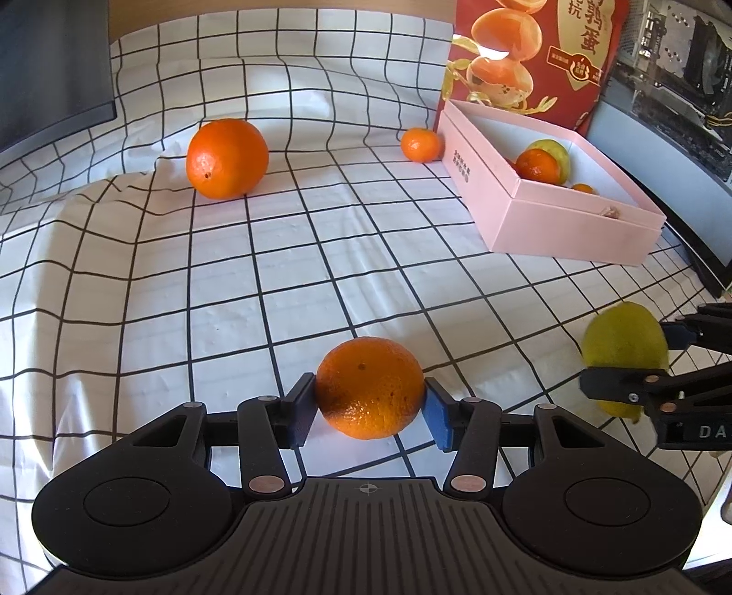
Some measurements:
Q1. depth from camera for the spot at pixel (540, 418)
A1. Close to 3.3 inches.

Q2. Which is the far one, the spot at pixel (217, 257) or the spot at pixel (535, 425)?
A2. The spot at pixel (217, 257) is more distant.

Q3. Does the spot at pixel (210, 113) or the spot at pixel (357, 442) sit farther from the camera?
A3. That's the spot at pixel (210, 113).

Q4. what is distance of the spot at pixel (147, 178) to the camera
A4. 10.5 inches from the camera.

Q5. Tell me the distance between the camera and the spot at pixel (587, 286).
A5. 9.9 inches, roughly.

